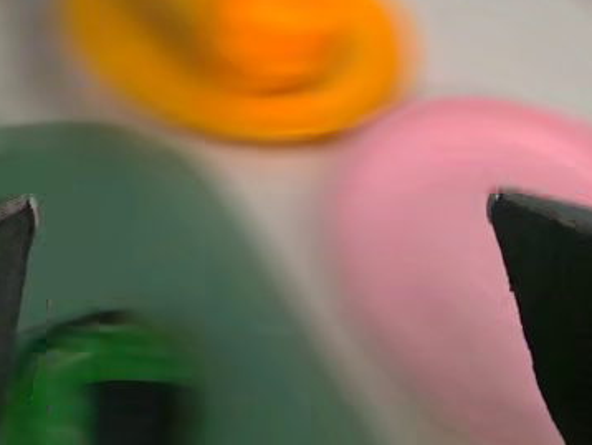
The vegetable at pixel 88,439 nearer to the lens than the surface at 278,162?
yes
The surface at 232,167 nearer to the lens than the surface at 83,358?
no
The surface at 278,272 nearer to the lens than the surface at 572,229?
no
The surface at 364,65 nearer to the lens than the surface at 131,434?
no
